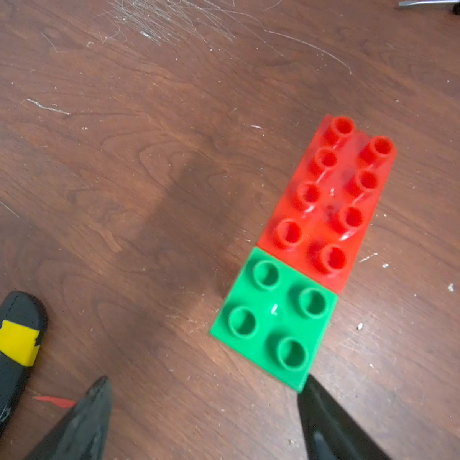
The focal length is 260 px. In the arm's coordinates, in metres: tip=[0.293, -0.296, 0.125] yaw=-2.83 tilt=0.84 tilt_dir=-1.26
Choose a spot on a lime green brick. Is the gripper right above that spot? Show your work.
Lime green brick: at (272, 320)
Spot straight below the gripper: (208, 363)
Offset right in the image ≈ 0.020 m
Offset up in the image ≈ 0.019 m
Image right, in the arm's axes = (cos(yaw), sin(yaw)) = (cos(-2.83), sin(-2.83)) = (-0.952, -0.307)
Image up, in the arm's axes = (-sin(yaw), cos(yaw)) = (0.307, -0.952)
Move = offset right * image right + offset up * image up = 0.020 * (-0.952, -0.307) + 0.019 * (0.307, -0.952) = (-0.013, -0.024) m
Target = tip + move = (0.293, -0.296) + (-0.013, -0.024) = (0.280, -0.320) m
Length of the move = sqrt((-0.013)^2 + (-0.024)^2) = 0.027 m
Lined up (within 0.02 m)? 0.027 >= 0.02, so no
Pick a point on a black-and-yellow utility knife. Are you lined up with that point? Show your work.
Black-and-yellow utility knife: at (12, 340)
Spot straight below the gripper: (208, 363)
Offset right in the image ≈ -0.142 m
Offset up in the image ≈ 0.015 m
Image right, in the arm's axes = (cos(yaw), sin(yaw)) = (cos(-2.83), sin(-2.83)) = (-0.952, -0.307)
Image up, in the arm's axes = (-sin(yaw), cos(yaw)) = (0.307, -0.952)
Move = offset right * image right + offset up * image up = -0.142 * (-0.952, -0.307) + 0.015 * (0.307, -0.952) = (0.140, 0.029) m
Target = tip + move = (0.293, -0.296) + (0.140, 0.029) = (0.433, -0.267) m
Length of the move = sqrt(0.140^2 + 0.029^2) = 0.143 m
Lined up (within 0.02 m)? 0.143 >= 0.02, so no
